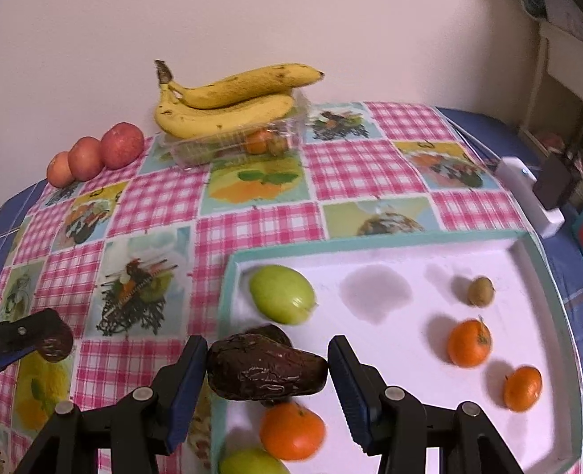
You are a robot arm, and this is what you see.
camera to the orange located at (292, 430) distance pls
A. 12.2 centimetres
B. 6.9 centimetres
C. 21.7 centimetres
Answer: A. 12.2 centimetres
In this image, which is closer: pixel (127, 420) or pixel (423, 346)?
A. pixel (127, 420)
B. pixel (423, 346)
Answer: A. pixel (127, 420)
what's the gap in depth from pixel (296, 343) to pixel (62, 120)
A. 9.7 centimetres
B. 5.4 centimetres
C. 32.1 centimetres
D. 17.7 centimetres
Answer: D. 17.7 centimetres
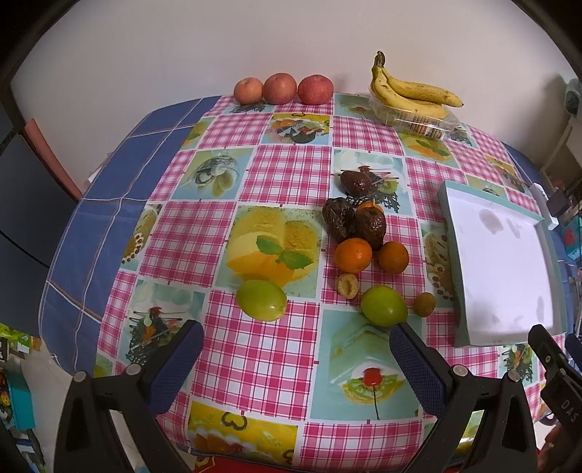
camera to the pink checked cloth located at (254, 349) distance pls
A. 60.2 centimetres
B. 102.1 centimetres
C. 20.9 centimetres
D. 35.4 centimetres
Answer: C. 20.9 centimetres
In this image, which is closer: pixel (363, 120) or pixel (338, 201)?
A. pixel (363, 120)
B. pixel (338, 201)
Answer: B. pixel (338, 201)
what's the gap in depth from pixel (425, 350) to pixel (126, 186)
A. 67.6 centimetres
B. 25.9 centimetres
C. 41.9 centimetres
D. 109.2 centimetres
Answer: B. 25.9 centimetres
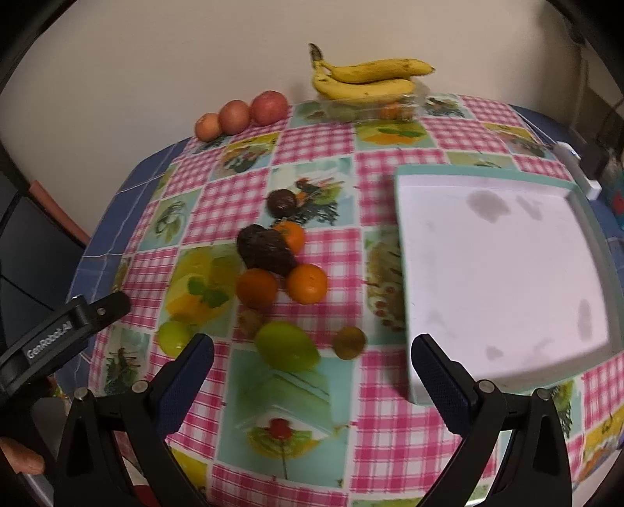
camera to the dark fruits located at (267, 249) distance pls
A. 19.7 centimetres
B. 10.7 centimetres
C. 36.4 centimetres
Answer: A. 19.7 centimetres
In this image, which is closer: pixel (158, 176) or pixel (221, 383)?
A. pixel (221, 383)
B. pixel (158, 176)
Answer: A. pixel (221, 383)
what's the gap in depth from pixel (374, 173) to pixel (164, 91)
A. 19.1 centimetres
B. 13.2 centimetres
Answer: B. 13.2 centimetres
